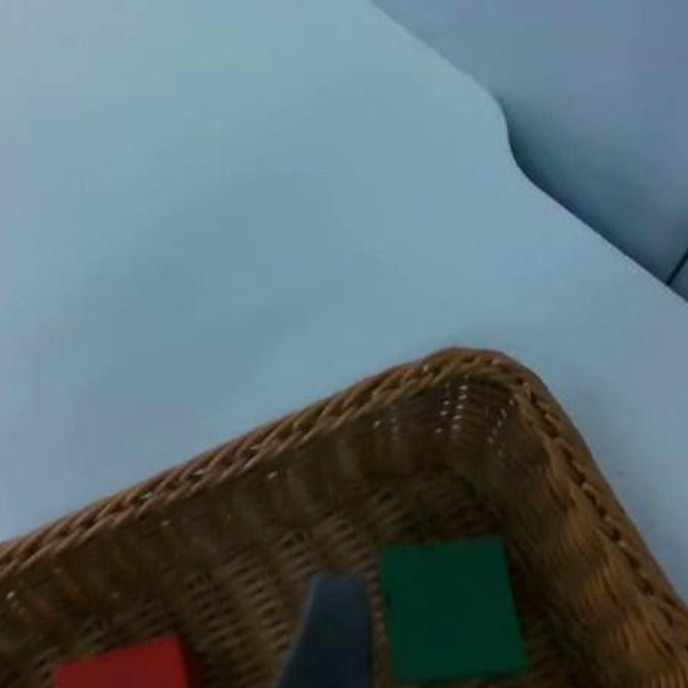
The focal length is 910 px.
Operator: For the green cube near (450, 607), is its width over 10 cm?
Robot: no
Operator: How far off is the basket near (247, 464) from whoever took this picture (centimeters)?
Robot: 37.2 cm
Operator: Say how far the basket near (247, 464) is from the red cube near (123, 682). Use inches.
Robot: 3.8 in
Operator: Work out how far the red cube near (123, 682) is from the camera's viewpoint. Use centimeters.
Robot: 34.4 cm
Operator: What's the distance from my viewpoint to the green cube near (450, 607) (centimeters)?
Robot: 34.7 cm
